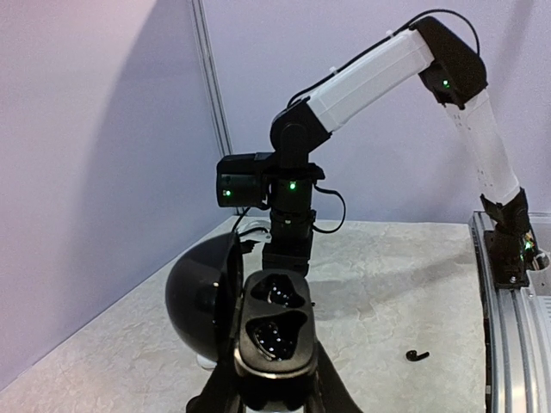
**If you measured from the camera, how much farther would the spot at pixel (x=410, y=335) be than the spot at pixel (x=214, y=244)? Measure in centimetres.**
27.7

**Depth estimate for the spot at pixel (x=499, y=286), please. Measure in centimetres.**
38.2

**How far would I have to move to get from the spot at pixel (x=499, y=286) to the spot at pixel (x=410, y=335) in a straight line? Measure in centimetres.**
19.5

